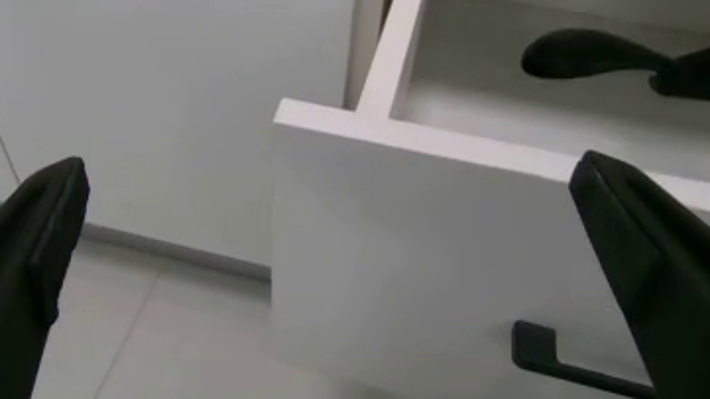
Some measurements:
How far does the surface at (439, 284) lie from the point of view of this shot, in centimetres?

34.4

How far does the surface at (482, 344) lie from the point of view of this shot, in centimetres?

37.2

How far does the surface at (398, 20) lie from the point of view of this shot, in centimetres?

41.7

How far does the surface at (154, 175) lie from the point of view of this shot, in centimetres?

64.6

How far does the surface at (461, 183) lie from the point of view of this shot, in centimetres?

29.6

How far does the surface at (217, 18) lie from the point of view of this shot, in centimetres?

51.3

